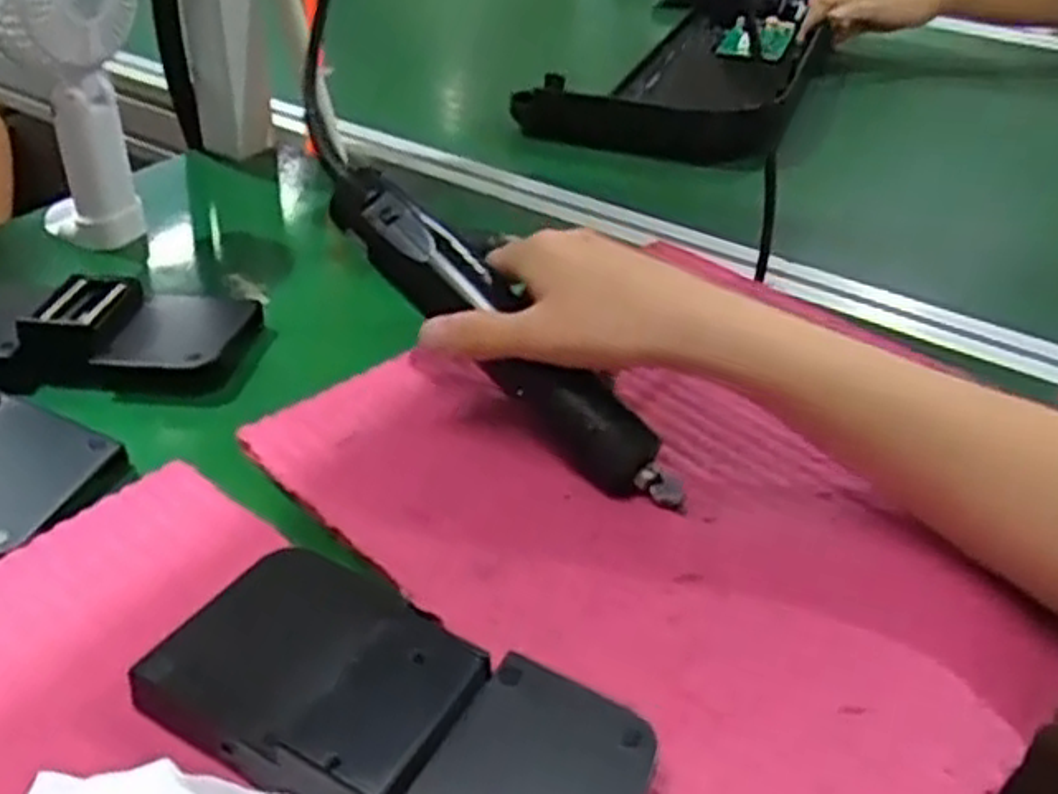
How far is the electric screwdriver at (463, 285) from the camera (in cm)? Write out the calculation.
Edges: (344, 172), (681, 510)
Actual span across the view: about 21.6 cm
Apparent span = sqrt((681 - 344)^2 + (510 - 172)^2) = 477 px
Focal length: about 1020 px
Distance from the camera = focal length * actual span / apparent span = 1020 * 21.6 / 477 = 46.2 cm
